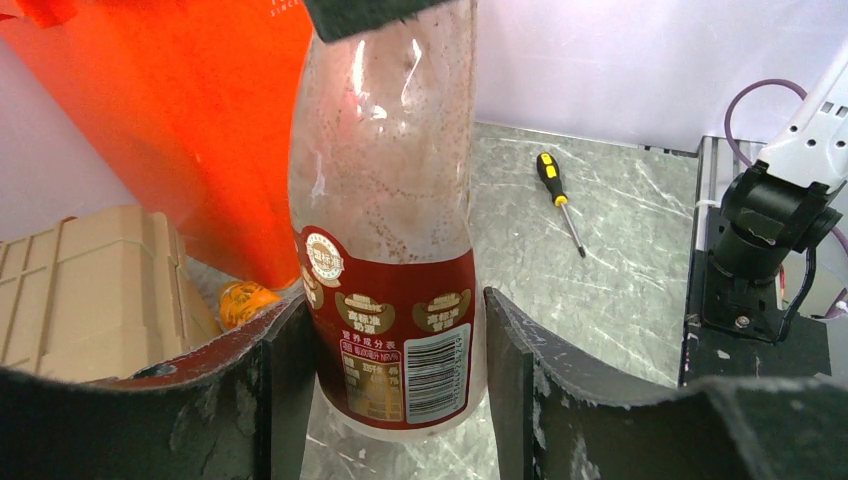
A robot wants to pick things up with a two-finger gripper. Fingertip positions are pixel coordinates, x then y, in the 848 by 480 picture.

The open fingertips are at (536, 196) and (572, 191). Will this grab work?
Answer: Yes

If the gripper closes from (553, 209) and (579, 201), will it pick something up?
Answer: No

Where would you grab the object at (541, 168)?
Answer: [[538, 187], [564, 181]]

